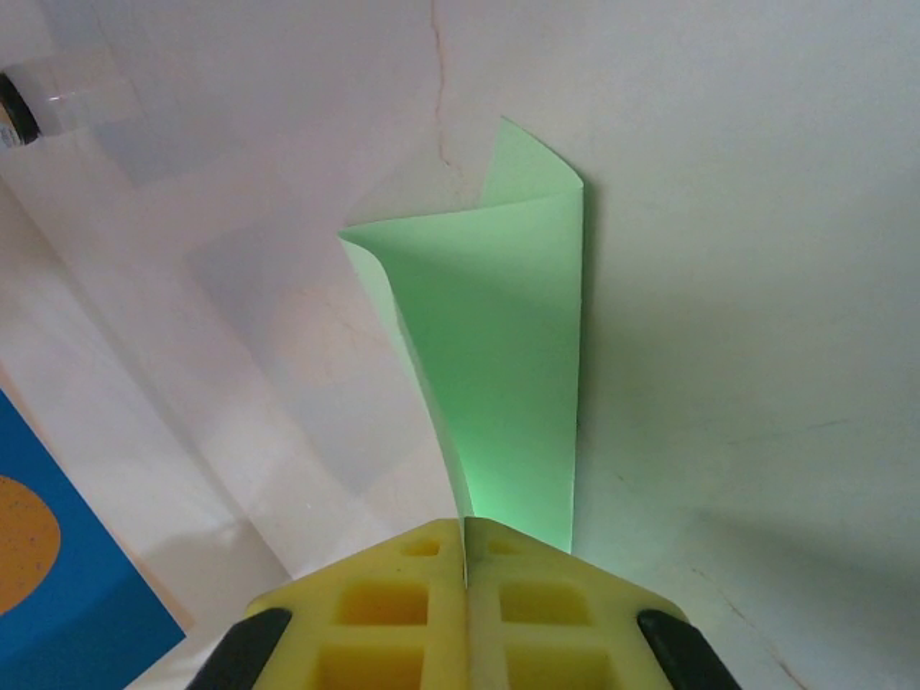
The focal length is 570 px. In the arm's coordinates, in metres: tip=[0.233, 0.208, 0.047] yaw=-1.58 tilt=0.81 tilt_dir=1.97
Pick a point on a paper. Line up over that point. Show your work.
Paper: at (505, 360)
Going straight down, the gripper lands at: (595, 420)
Offset right in the image: about -0.020 m
Offset up in the image: about 0.007 m
Image right, in the arm's axes = (cos(yaw), sin(yaw)) = (cos(-1.58), sin(-1.58)) = (-0.009, -1.000)
Image up, in the arm's axes = (-sin(yaw), cos(yaw)) = (1.000, -0.009)
Move = offset right * image right + offset up * image up = -0.020 * (-0.009, -1.000) + 0.007 * (1.000, -0.009) = (0.007, 0.020) m
Target = tip + move = (0.233, 0.208) + (0.007, 0.020) = (0.240, 0.228) m
Distance to move = sqrt(0.007^2 + 0.020^2) = 0.021 m
Already lined up (within 0.02 m)? 0.021 >= 0.02, so no
